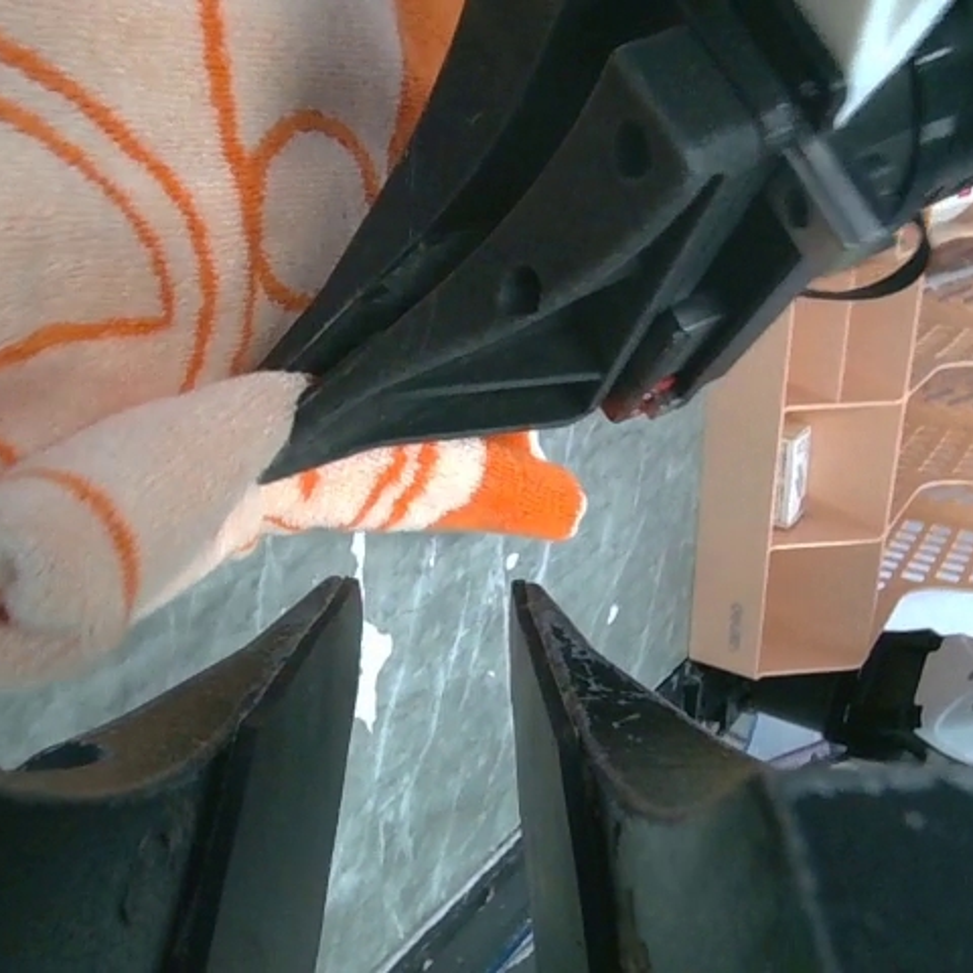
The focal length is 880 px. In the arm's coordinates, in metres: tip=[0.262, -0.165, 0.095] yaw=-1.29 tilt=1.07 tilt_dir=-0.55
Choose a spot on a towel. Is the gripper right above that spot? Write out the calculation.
Towel: pixel (31, 193)
Where the gripper would land: (236, 536)
Gap right in the picture ≈ -0.027 m
Gap up in the picture ≈ 0.066 m
Picture right, in the arm's axes = (cos(yaw), sin(yaw)) = (cos(-1.29), sin(-1.29)) = (0.277, -0.961)
Picture up, in the arm's axes = (-sin(yaw), cos(yaw)) = (0.961, 0.277)
Move = gap right × picture right + gap up × picture up = -0.027 × (0.277, -0.961) + 0.066 × (0.961, 0.277) = (0.056, 0.044) m
Target = tip + move = (0.262, -0.165) + (0.056, 0.044) = (0.318, -0.121) m
Length of the move = √(0.056² + 0.044²) = 0.071 m
Lined up (within 0.02 m)? 0.071 ≥ 0.02, so no
